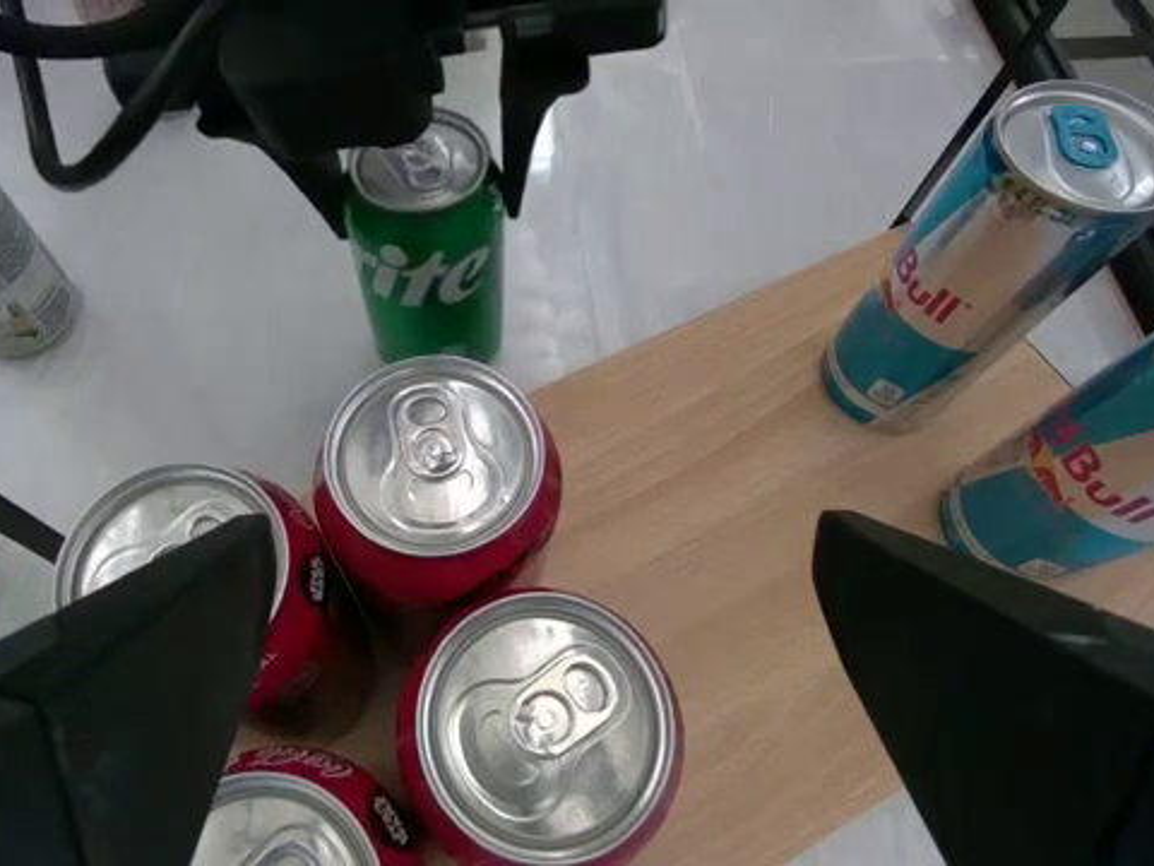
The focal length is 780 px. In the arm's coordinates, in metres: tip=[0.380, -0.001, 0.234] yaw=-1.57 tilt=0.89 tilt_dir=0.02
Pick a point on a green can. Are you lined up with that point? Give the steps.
Green can: pixel (426, 241)
Spot straight below the gripper: (530, 683)
Error right in the picture ≈ -0.031 m
Error up in the picture ≈ 0.167 m
Picture right, in the arm's axes = (cos(yaw), sin(yaw)) = (cos(-1.57), sin(-1.57)) = (0.001, -1.000)
Picture up, in the arm's axes = (-sin(yaw), cos(yaw)) = (1.000, 0.001)
Move = error right · picture right + error up · picture up = -0.031 · (0.001, -1.000) + 0.167 · (1.000, 0.001) = (0.167, 0.031) m
New position = tip + move = (0.380, -0.001) + (0.167, 0.031) = (0.547, 0.030) m
Distance to move = √(0.167² + 0.031²) = 0.170 m
Lined up (within 0.02 m)? 0.170 ≥ 0.02, so no
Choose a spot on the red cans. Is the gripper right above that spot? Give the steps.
Red cans: pixel (436, 501)
Spot straight below the gripper: (530, 683)
Error right in the picture ≈ -0.021 m
Error up in the picture ≈ 0.041 m
Picture right, in the arm's axes = (cos(yaw), sin(yaw)) = (cos(-1.57), sin(-1.57)) = (0.001, -1.000)
Picture up, in the arm's axes = (-sin(yaw), cos(yaw)) = (1.000, 0.001)
Move = error right · picture right + error up · picture up = -0.021 · (0.001, -1.000) + 0.041 · (1.000, 0.001) = (0.041, 0.021) m
New position = tip + move = (0.380, -0.001) + (0.041, 0.021) = (0.421, 0.020) m
Distance to move = √(0.041² + 0.021²) = 0.046 m
Lined up (within 0.02 m)? 0.046 ≥ 0.02, so no
